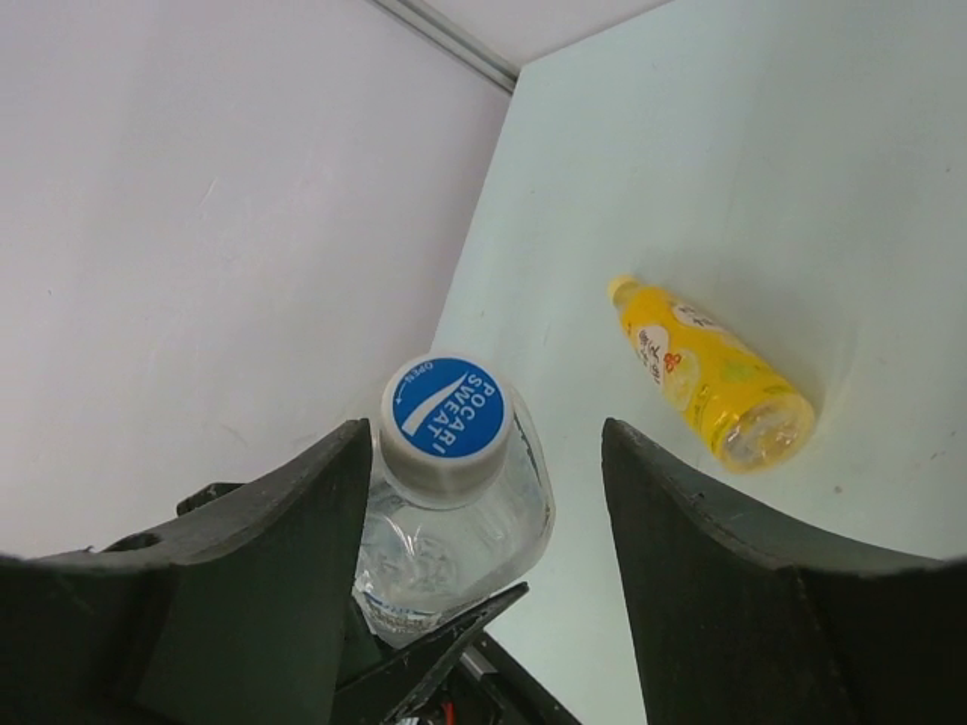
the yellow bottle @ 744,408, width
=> My estimate is 6.4 centimetres.
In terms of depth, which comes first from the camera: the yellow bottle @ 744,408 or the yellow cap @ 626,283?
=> the yellow bottle
